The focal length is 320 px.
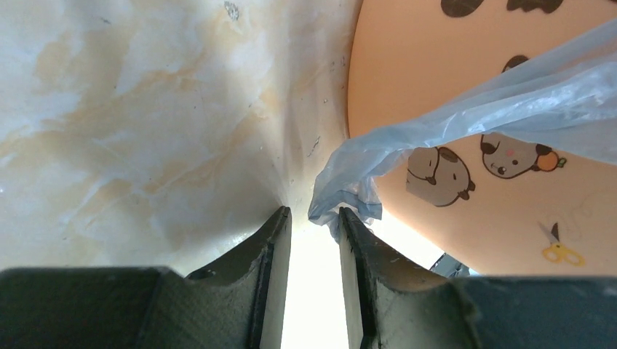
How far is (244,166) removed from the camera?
0.126 m

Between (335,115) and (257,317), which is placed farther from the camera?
(335,115)

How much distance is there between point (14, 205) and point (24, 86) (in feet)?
0.101

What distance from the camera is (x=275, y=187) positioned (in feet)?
0.467

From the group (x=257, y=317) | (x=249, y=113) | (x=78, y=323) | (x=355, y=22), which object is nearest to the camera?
(x=78, y=323)

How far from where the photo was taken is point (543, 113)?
89 millimetres

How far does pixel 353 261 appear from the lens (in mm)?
100

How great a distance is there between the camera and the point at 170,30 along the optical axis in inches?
3.55

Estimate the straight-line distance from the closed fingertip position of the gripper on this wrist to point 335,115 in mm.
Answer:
49

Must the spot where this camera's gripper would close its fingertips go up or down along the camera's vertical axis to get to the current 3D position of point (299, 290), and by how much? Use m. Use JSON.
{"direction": "down", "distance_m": 0.050}

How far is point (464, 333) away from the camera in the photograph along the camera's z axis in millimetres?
34

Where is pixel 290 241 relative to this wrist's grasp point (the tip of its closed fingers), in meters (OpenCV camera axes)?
(-0.011, 0.013, 0.002)

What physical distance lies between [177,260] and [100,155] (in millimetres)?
50

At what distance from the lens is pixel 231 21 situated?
0.101 meters

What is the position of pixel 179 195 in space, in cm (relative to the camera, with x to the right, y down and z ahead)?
(-4.7, 0.7, 11.1)

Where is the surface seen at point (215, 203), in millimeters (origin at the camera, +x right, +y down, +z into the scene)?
(-38, 12, 123)

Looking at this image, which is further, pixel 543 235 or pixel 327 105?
pixel 327 105

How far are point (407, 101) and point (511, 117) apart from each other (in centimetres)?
3.7

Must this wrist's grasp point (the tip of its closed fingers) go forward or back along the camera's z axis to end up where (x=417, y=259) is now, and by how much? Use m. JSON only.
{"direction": "forward", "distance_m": 0.163}

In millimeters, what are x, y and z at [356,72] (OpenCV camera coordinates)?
(20, -47, 143)

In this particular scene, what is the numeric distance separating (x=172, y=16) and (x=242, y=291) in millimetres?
78

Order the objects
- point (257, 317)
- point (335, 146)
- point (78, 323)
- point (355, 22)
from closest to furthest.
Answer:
point (78, 323) → point (257, 317) → point (355, 22) → point (335, 146)

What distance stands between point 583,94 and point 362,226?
0.077 m

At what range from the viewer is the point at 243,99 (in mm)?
115

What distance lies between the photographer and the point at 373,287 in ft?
0.224

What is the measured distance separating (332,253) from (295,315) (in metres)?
0.044

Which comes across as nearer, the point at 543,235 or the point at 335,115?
the point at 543,235
